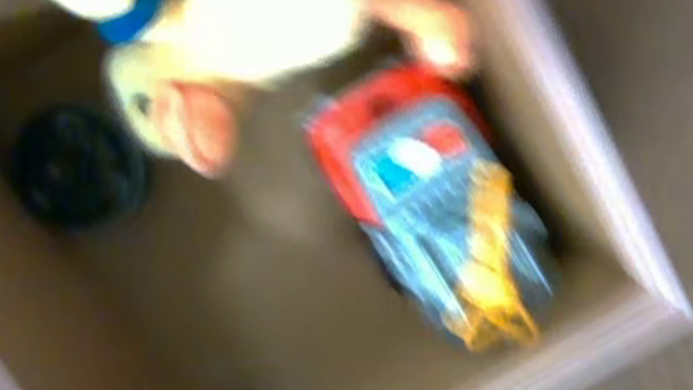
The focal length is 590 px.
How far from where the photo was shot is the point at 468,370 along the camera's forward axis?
19.9 centimetres

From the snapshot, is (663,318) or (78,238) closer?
(663,318)

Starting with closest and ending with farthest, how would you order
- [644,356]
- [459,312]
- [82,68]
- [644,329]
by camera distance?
[644,329] → [459,312] → [82,68] → [644,356]

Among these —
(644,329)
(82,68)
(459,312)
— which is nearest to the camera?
(644,329)

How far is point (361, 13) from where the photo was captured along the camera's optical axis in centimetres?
19.4

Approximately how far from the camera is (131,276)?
0.26 m

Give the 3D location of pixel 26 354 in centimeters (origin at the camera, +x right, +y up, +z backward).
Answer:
(-10.7, -5.4, -19.6)

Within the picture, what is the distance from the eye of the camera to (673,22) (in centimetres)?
25.4

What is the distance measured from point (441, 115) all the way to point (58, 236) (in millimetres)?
170

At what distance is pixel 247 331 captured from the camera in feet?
0.87

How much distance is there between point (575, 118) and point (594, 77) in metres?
0.10

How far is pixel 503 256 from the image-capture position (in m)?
0.19

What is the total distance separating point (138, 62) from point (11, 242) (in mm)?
84

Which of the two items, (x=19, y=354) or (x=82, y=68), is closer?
(x=19, y=354)

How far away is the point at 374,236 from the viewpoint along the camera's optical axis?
0.21 m

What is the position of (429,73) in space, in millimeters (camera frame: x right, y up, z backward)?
(29, 42, -205)

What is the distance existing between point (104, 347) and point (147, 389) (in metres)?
0.03

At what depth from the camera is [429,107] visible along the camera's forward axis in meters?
0.20

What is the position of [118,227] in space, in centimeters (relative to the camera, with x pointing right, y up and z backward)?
(-9.9, -1.4, -25.7)

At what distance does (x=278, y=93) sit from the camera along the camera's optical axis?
25.2 centimetres

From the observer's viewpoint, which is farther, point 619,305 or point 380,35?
point 380,35

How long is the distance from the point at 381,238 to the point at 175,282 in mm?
109

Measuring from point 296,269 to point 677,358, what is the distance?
18.6cm
